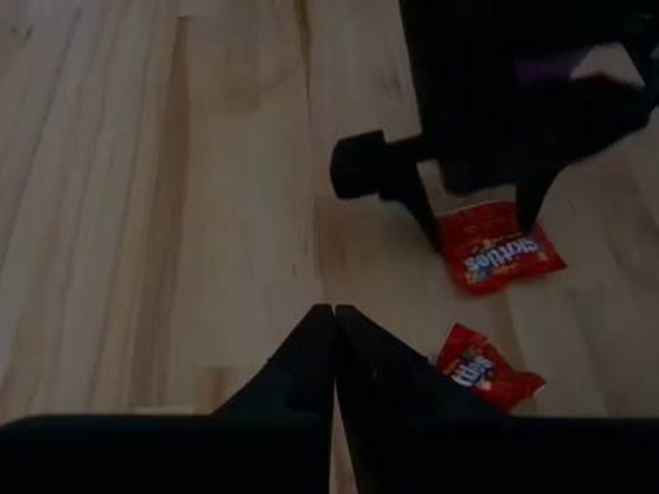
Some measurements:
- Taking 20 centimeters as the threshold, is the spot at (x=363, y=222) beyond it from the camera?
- Yes.
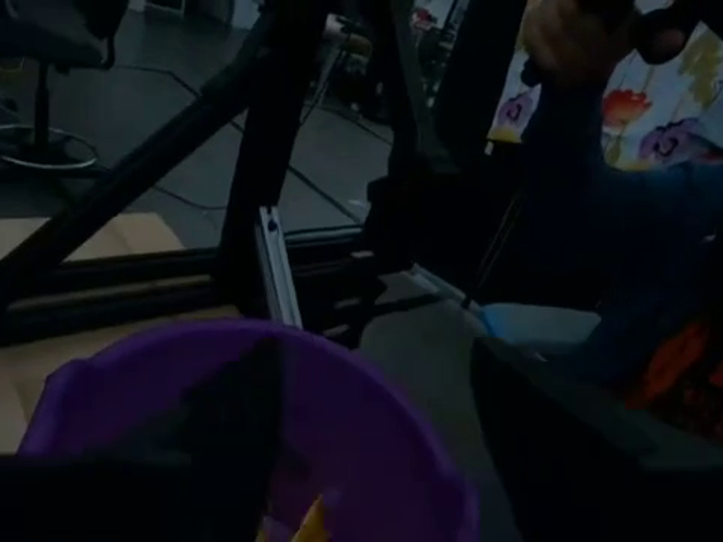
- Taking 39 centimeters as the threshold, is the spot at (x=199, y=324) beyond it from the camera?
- No.
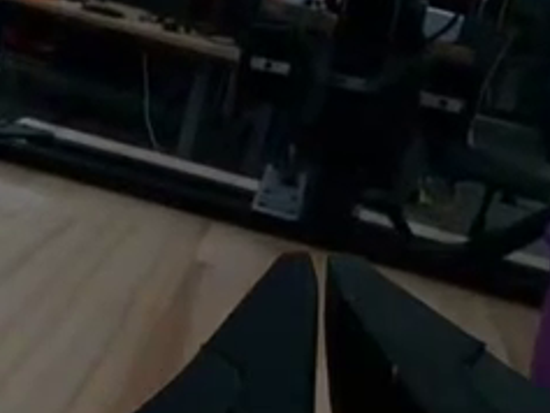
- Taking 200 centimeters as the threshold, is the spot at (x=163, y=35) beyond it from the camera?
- Yes.
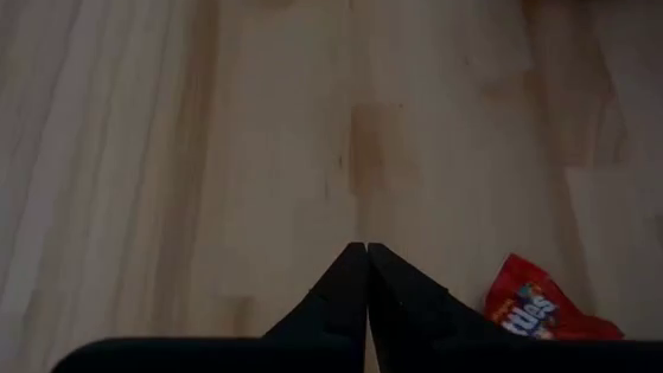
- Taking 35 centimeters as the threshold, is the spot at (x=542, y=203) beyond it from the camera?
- No.
